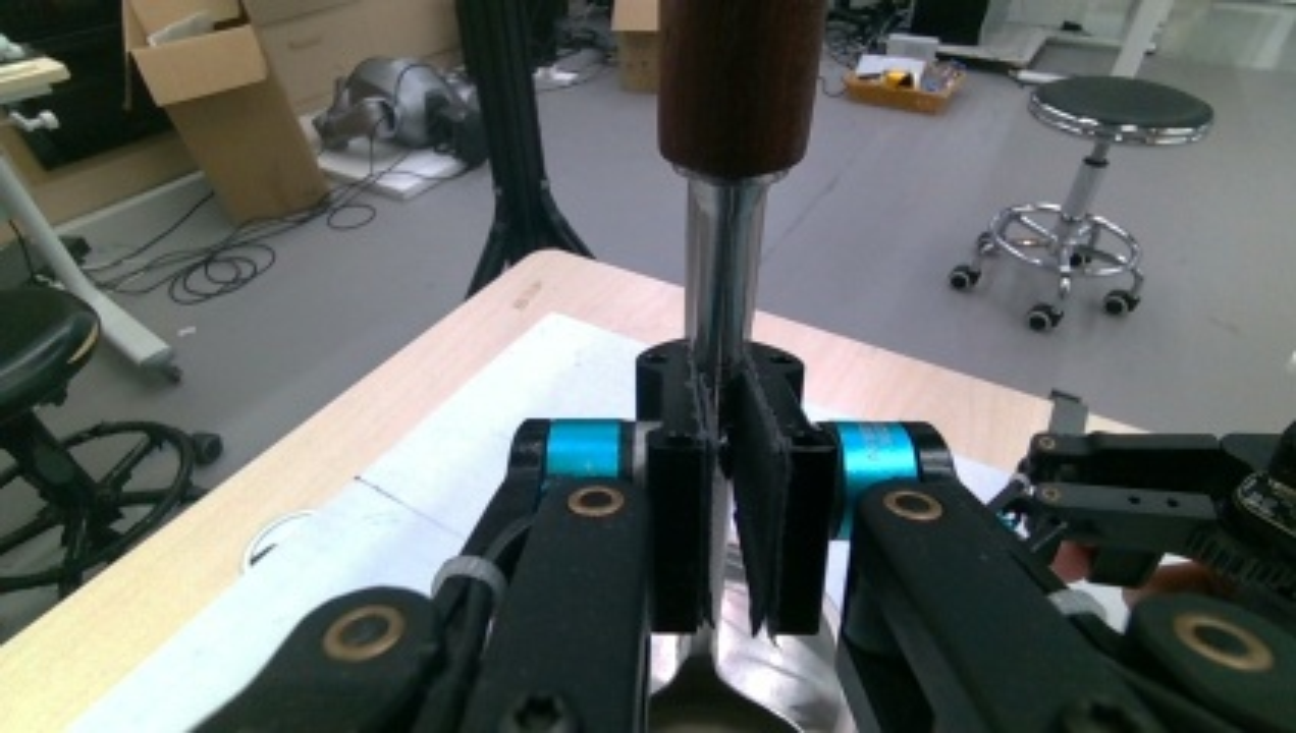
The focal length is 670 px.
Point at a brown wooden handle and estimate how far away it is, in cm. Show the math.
Position in the image: (741, 44)
Endpoints: (661, 90), (814, 90)
Size in pixels = 814 - 661 = 153 px
Physical size ~ 1.9 cm
Distance from the camera = focal length * physical size / size in pixels = 670 * 1.9 / 153 = 8.3 cm
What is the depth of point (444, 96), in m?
2.211
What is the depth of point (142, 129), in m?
2.146
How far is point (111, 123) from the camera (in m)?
2.076
